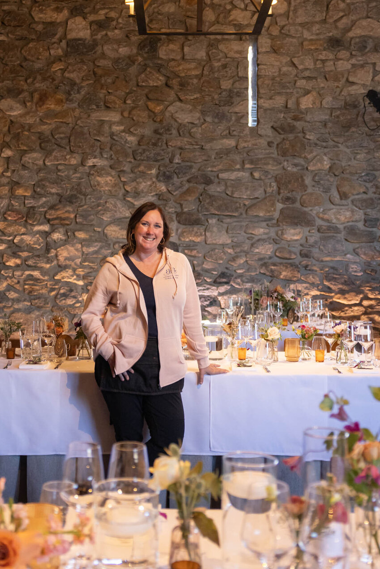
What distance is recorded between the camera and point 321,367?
3574 millimetres

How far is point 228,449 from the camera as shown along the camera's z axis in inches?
132

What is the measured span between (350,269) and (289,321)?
2066 mm

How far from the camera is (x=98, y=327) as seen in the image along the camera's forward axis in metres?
3.17

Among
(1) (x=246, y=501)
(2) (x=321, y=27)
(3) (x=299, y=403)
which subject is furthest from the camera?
(2) (x=321, y=27)

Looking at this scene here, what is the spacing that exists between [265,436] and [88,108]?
4451 mm

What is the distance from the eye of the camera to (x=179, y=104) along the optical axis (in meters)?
6.73

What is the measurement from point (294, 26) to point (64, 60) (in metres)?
2.35

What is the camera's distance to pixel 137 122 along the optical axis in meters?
6.75

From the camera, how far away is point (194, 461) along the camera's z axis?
11.1 feet

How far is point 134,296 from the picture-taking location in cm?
318

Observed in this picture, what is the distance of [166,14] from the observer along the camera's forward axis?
6687 millimetres

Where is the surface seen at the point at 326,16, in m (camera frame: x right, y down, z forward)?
(1.38, -2.72, 6.68)

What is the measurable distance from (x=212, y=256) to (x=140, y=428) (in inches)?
149

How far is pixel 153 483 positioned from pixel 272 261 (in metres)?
5.66

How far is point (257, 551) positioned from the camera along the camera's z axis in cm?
124

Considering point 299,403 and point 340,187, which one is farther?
point 340,187

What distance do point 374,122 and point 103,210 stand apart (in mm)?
2867

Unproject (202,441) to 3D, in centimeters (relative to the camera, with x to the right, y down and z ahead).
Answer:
(6, 77, 337)

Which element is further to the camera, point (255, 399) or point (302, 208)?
point (302, 208)

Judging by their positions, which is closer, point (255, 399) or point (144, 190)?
point (255, 399)

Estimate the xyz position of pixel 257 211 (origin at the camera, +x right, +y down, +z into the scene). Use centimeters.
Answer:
(69, -74, 680)

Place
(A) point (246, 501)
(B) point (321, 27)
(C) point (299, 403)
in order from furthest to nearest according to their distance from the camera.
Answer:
(B) point (321, 27) > (C) point (299, 403) > (A) point (246, 501)
